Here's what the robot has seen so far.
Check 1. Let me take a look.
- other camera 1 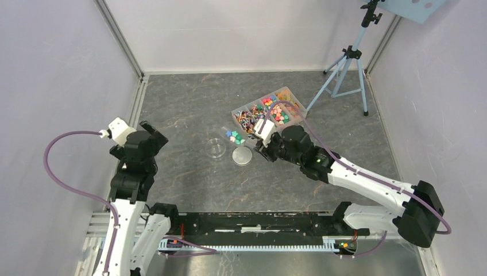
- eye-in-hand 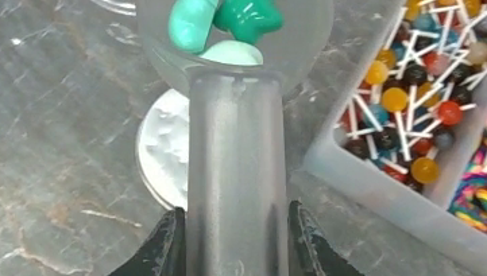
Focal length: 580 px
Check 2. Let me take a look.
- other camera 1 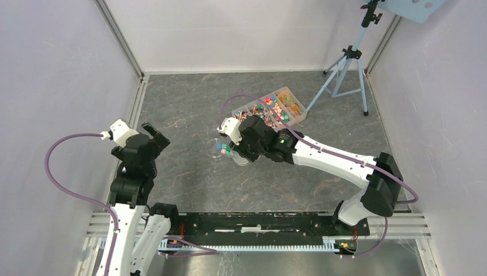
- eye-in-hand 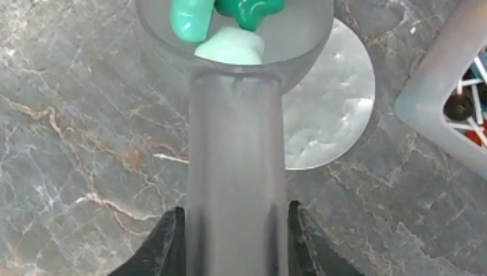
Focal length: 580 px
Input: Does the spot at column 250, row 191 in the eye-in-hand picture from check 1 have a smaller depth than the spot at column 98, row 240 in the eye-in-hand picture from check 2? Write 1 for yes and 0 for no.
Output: 1
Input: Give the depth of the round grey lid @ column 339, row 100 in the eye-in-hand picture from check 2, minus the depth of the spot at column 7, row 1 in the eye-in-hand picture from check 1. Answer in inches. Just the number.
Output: -2
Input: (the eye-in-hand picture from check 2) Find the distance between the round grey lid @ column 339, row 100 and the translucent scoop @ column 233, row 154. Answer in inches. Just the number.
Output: 7
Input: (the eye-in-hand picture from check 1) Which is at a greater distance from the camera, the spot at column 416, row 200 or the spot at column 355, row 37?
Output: spot at column 355, row 37
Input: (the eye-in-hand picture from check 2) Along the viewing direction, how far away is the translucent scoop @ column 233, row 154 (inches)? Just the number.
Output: 6
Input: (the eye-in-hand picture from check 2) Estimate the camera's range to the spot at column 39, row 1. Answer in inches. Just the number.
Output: 11
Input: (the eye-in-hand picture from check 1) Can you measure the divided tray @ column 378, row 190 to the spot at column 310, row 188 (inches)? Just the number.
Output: 2
